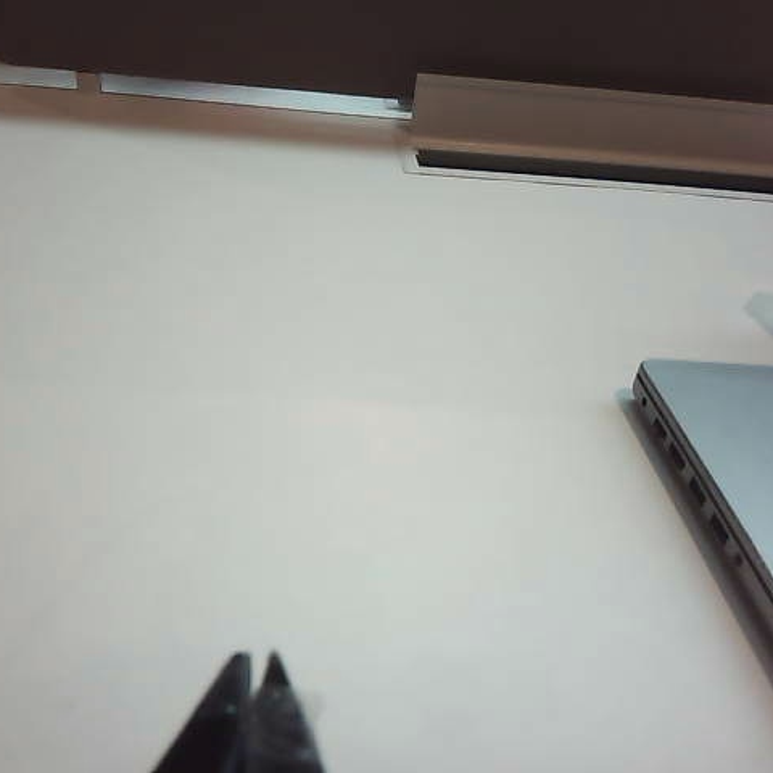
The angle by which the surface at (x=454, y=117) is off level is 88 deg.
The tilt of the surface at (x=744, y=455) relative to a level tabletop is 1 deg.
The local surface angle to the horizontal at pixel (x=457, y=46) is 87 deg.
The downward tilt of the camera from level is 35 deg.
